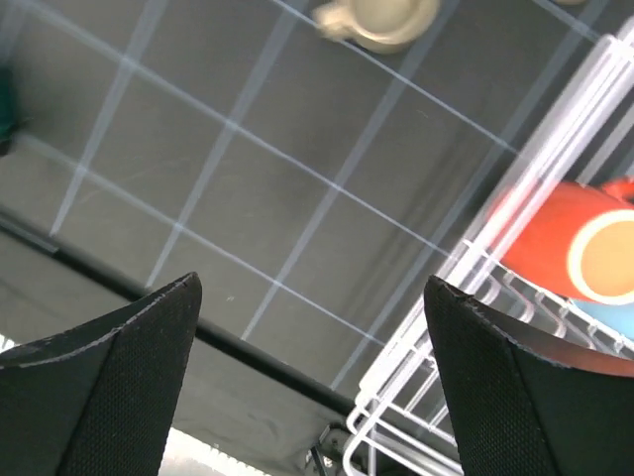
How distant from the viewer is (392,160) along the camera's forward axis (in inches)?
13.65

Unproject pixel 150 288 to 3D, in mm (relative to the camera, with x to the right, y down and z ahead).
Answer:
(-168, 50, 385)

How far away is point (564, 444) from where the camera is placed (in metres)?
0.067

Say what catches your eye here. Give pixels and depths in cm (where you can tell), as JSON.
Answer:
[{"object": "white wire dish rack", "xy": [515, 188]}, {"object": "orange cup", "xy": [560, 243], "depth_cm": 23.4}]

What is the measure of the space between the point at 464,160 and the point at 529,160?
0.188 ft

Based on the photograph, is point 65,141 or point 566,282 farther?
point 65,141

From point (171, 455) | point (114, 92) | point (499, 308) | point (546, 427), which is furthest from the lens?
point (171, 455)

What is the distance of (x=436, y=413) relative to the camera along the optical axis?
1.280 ft

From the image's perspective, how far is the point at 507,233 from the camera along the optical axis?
11.24 inches

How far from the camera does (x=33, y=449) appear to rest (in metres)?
0.065

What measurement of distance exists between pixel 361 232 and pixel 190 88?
7.87 inches

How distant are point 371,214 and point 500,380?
0.275m

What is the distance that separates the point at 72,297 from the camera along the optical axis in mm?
388

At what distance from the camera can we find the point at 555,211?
0.815ft

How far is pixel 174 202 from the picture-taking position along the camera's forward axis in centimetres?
36.5

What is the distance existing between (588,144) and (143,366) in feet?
1.263

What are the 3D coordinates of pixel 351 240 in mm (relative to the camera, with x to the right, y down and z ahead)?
(30, 3, 364)

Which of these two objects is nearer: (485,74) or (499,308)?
(485,74)
